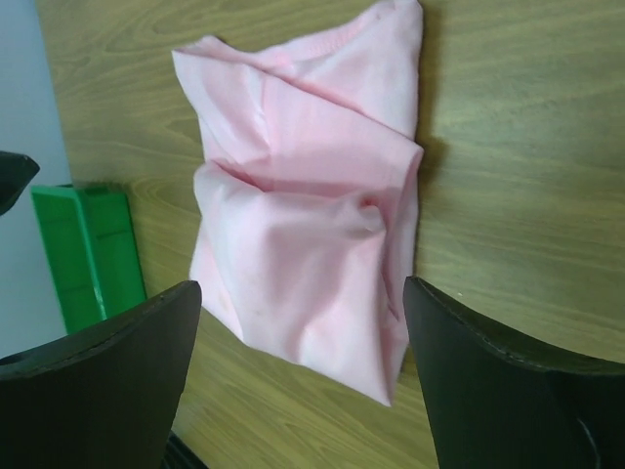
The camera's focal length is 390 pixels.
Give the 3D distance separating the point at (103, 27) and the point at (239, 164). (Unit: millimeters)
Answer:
307 mm
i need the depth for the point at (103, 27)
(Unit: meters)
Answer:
0.448 m
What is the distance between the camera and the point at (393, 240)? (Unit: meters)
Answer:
0.237 m
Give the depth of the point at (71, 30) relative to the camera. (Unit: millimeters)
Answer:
512 mm
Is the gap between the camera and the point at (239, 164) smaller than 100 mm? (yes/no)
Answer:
no
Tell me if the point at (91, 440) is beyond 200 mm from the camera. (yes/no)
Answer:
no
